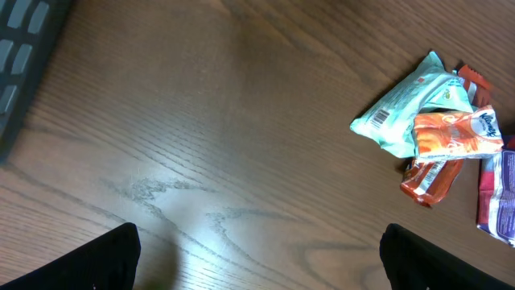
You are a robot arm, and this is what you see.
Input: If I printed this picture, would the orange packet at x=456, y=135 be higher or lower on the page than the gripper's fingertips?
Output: Higher.
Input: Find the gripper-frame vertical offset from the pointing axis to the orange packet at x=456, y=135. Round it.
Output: Down 3 cm.
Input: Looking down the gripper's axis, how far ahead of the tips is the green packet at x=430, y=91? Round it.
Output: 19 cm.
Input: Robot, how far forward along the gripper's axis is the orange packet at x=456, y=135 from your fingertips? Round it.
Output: 17 cm.
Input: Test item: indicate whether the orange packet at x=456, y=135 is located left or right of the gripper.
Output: Right.
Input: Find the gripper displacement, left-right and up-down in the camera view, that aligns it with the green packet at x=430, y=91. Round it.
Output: Right 17 cm, up 1 cm.
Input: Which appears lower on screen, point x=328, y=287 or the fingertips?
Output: Point x=328, y=287.
